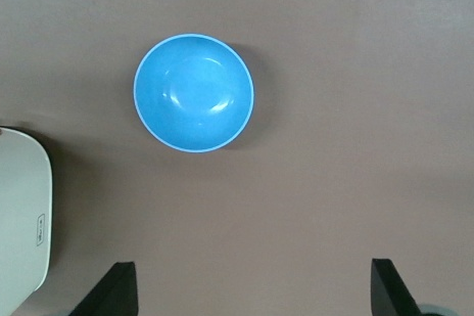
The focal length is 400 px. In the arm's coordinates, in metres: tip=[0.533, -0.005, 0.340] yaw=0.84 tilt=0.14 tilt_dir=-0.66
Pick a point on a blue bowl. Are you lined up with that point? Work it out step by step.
Blue bowl: at (192, 90)
Spot straight below the gripper: (269, 104)
Error right in the picture ≈ -0.096 m
Error up in the picture ≈ 0.022 m
Picture right, in the arm's axes = (cos(yaw), sin(yaw)) = (cos(0.84), sin(0.84)) = (0.667, 0.745)
Picture up, in the arm's axes = (-sin(yaw), cos(yaw)) = (-0.745, 0.667)
Move = error right · picture right + error up · picture up = -0.096 · (0.667, 0.745) + 0.022 · (-0.745, 0.667) = (-0.080, -0.057) m
Target = tip + move = (0.533, -0.005) + (-0.080, -0.057) = (0.453, -0.062) m
Length of the move = √((-0.080)² + (-0.057)²) = 0.098 m
Lined up (within 0.02 m)? 0.098 ≥ 0.02, so no
